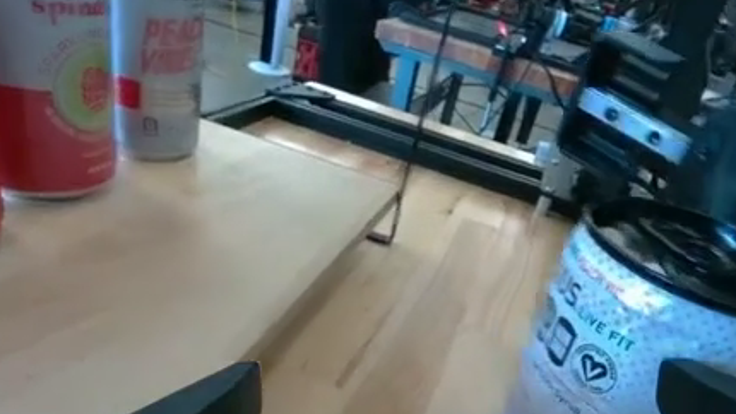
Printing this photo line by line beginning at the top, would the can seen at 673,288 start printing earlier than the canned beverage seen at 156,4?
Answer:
no
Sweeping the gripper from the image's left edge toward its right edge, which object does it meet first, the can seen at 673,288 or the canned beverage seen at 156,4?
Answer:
the canned beverage
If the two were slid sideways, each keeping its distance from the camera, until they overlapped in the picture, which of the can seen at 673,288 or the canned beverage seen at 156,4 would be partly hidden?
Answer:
the canned beverage
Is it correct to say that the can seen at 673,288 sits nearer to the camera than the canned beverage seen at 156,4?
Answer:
yes
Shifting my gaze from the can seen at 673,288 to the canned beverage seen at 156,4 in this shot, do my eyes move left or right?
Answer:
left
